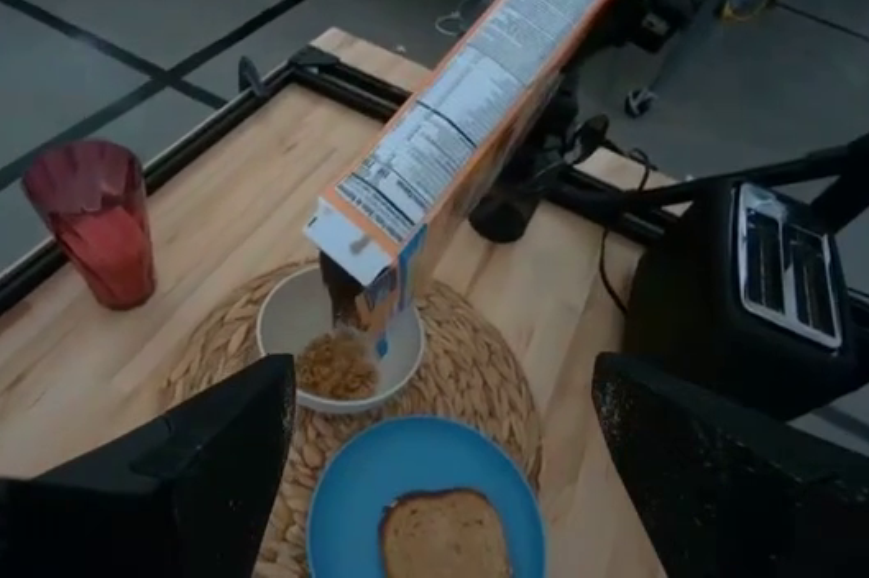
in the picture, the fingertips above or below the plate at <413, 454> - above
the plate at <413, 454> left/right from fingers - left by 0.3 cm
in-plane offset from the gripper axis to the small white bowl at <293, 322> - left by 11.9 cm; down by 15.3 cm
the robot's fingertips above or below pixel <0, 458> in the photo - above
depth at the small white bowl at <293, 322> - 51.7 cm
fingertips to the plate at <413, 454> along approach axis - 31.0 cm
